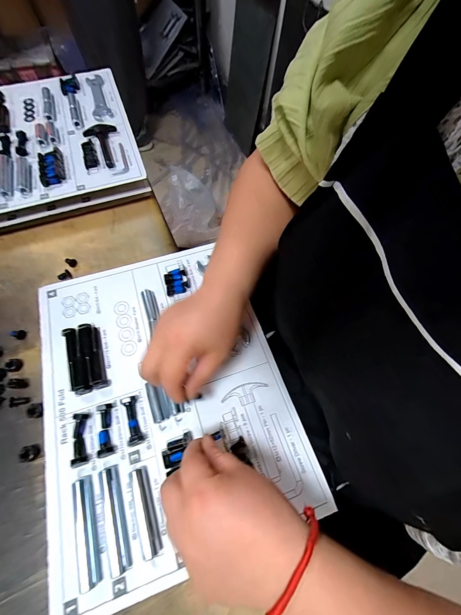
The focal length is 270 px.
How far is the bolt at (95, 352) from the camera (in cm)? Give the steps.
Opposite edges: (86, 324), (97, 388)
True size ≈ 8.3 cm
Size in pixels = √((97 − 86)² + (388 − 324)²) = 65 px
Depth = focal length × true size ÷ size in pixels = 270 × 8.3 ÷ 65 = 34.5 cm
